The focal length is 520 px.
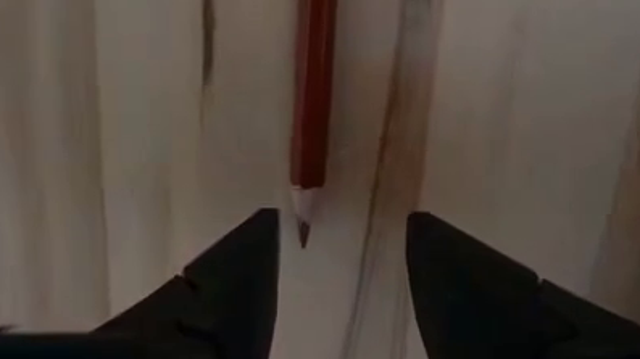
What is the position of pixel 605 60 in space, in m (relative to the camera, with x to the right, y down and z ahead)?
(0.059, -0.025, 0.109)

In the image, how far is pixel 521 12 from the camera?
4.10 inches

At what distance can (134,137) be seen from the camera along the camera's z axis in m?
0.11

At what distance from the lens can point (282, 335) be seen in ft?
0.41

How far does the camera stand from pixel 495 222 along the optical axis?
119 mm

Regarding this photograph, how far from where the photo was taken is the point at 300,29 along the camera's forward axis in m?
0.10

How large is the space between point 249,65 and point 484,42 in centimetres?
4.8

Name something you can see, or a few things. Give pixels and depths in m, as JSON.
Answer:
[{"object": "dark red pencil", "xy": [318, 31], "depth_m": 0.101}]

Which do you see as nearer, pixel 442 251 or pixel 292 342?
pixel 442 251

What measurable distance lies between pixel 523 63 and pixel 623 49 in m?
0.02

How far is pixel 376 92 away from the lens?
107 mm

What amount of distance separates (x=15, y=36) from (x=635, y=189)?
0.444 ft

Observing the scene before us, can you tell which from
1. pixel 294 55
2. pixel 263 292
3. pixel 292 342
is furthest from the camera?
pixel 292 342

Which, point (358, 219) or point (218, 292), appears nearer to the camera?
point (218, 292)

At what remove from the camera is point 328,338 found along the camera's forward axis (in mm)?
125

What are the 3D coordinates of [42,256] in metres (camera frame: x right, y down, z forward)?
(-0.061, 0.017, 0.113)

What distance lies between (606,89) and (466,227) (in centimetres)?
4.2

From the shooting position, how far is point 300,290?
0.12 metres
